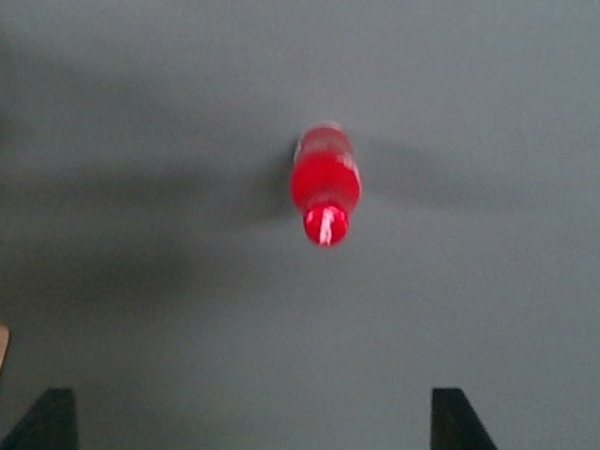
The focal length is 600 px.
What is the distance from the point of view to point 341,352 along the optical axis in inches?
24.62

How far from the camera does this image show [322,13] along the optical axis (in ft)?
1.654

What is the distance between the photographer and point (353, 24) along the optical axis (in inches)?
19.96

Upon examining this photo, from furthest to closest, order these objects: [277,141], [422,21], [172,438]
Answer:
[172,438]
[277,141]
[422,21]

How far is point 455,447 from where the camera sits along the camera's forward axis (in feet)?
0.393

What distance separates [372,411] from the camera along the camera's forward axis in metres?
0.651

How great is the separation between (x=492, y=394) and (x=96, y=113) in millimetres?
487

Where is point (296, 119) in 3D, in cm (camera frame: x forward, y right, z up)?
(53.8, -0.4, 9.5)

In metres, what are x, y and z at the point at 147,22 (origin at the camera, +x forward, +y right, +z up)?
(0.509, -0.132, 0.175)

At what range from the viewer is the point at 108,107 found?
53.6 centimetres

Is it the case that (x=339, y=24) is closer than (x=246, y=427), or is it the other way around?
(x=339, y=24)

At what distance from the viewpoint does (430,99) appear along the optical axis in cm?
52.9

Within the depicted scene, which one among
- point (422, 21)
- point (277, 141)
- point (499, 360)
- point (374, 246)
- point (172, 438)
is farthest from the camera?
point (172, 438)

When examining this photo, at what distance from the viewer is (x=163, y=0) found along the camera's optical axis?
502 mm

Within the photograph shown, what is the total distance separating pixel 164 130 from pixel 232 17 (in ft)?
0.387

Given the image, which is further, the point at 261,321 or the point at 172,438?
the point at 172,438

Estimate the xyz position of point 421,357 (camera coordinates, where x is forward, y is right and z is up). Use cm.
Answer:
(62.6, 12.3, -13.4)

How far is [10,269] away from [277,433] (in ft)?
1.078

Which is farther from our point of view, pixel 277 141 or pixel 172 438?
pixel 172 438

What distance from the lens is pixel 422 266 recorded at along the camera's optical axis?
589mm

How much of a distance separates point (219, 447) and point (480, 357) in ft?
0.977

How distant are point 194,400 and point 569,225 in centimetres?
41.9

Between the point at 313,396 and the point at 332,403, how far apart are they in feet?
0.072
